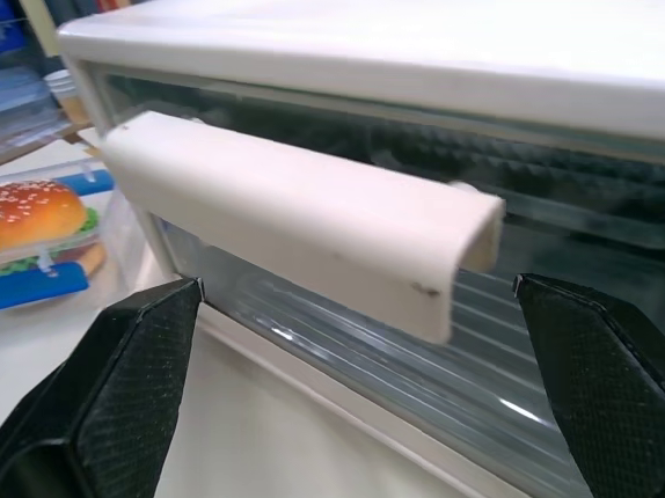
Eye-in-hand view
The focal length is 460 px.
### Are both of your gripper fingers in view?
Yes, both are visible.

### Which is closer to the camera if you compare pixel [181, 79] and the toy hamburger at [28, 220]?
pixel [181, 79]

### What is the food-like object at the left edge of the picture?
A hamburger in a clear container.

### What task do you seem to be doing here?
You seem to be reaching for the handle of a toaster oven to open its door.

